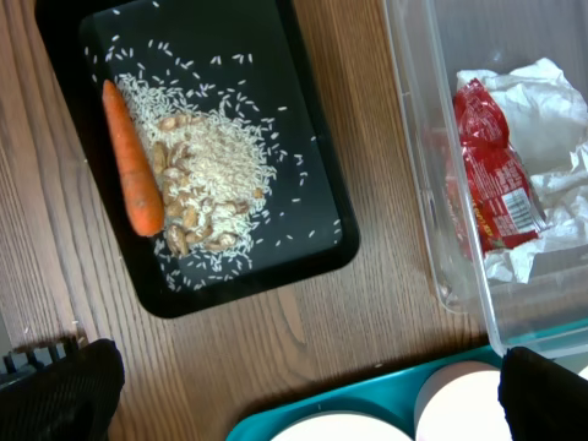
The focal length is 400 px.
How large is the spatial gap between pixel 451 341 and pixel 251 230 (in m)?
0.214

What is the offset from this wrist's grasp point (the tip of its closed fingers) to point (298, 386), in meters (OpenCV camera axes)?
(0.001, 0.123, 0.281)

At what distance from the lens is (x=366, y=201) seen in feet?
1.162

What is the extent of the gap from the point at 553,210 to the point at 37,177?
42.1cm

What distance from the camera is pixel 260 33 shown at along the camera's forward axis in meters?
0.337

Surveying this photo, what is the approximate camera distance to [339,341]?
0.370 m

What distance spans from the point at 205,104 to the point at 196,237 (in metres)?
0.113

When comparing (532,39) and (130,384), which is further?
(130,384)

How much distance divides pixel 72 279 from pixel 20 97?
16.3cm

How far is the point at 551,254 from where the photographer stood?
1.151 ft

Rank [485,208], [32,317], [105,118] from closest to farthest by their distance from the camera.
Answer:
[485,208] → [105,118] → [32,317]

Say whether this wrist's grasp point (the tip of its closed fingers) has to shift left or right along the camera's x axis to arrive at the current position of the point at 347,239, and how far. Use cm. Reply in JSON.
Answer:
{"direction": "right", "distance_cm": 4.5}

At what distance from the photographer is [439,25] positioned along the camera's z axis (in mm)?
332

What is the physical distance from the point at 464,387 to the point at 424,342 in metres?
0.055

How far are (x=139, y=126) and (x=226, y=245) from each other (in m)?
0.125

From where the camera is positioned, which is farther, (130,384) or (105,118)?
(130,384)

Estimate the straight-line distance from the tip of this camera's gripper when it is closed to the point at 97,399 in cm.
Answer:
4.7

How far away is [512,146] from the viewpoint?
300 millimetres

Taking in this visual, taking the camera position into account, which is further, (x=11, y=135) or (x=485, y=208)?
(x=11, y=135)

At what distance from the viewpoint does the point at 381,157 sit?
1.147 feet

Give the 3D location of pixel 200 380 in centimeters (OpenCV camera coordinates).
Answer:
(-8.7, 15.0, 37.6)

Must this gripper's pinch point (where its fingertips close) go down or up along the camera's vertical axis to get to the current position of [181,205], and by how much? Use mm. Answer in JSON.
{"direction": "up", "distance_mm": 47}

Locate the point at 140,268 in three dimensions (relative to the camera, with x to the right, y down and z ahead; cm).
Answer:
(-13.1, 4.1, 34.6)

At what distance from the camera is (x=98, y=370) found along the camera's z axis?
0.087 metres

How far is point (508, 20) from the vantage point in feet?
1.087

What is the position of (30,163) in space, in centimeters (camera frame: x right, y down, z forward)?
(-22.8, -4.9, 35.3)

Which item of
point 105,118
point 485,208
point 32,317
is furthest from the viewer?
point 32,317
